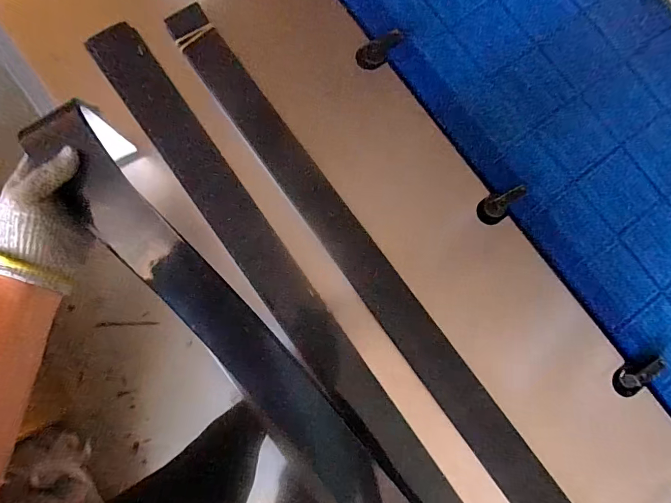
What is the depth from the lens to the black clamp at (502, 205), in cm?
56.9
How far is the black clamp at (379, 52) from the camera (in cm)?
58.1
